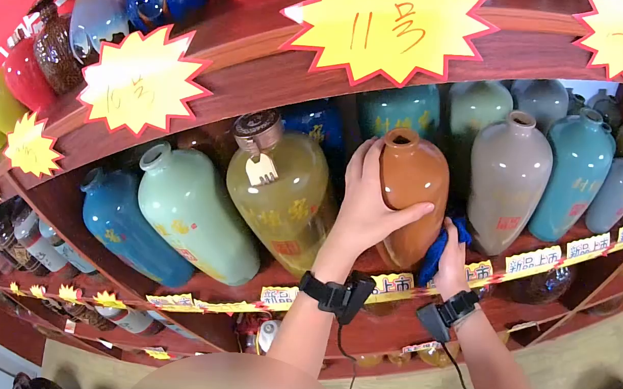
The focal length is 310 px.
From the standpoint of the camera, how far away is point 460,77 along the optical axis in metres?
0.226

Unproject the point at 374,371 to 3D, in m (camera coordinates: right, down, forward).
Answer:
(0.266, 0.815, 1.253)

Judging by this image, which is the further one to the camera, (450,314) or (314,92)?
(450,314)

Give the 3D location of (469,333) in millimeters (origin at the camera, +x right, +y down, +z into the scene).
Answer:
(223, 203, 380)

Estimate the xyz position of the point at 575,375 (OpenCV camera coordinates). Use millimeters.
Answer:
(1359, 973, 995)

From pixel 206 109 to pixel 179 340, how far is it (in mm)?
1077

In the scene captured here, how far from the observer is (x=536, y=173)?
1.153 feet

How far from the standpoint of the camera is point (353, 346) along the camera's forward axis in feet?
3.417

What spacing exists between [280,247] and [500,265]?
1.347 feet

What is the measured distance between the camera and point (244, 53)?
0.713ft

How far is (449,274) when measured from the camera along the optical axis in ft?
1.419

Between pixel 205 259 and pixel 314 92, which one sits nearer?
pixel 314 92

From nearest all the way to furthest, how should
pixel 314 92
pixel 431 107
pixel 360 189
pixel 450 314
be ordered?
pixel 314 92 → pixel 360 189 → pixel 450 314 → pixel 431 107

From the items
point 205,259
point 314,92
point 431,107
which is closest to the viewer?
point 314,92

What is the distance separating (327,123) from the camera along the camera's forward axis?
1.653 feet

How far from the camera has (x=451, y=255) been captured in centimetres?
43.6

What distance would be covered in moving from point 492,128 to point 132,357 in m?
2.274

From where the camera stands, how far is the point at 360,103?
0.495 m

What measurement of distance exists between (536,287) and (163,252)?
37.86 inches

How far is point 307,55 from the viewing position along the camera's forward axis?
223 mm

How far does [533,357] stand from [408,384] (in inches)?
27.28

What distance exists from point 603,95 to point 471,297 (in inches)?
23.60

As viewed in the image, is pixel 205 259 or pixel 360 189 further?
pixel 205 259
